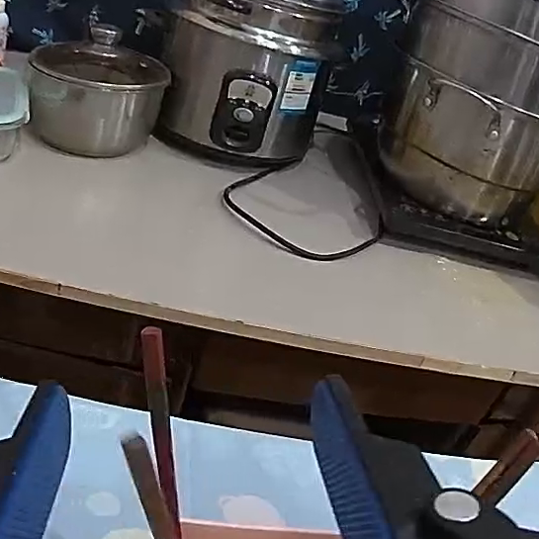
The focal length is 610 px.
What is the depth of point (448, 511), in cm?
7.2
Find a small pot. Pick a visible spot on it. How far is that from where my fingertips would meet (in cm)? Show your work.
Where the fingertips would meet: pixel (186, 390), depth ≈ 13.1 cm
Small pot: pixel (94, 91), depth ≈ 72.4 cm
Ahead = object depth - fingertip depth = 72.4 - 13.1 = 59.3 cm
Right of the fingertips ≈ -11.4 cm
Down from the fingertips ≈ -20.5 cm
Straight-line distance = √(ahead² + right² + down²) = √(59.3² + (-11.4)² + (-20.5)²) = 63.8 cm
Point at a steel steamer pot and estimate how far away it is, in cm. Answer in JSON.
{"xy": [490, 86], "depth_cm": 64.6}
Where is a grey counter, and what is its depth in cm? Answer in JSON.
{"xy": [188, 232], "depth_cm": 66.8}
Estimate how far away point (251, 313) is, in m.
0.569
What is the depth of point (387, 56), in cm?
100.6
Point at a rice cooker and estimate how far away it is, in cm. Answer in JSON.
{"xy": [250, 76], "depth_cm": 75.1}
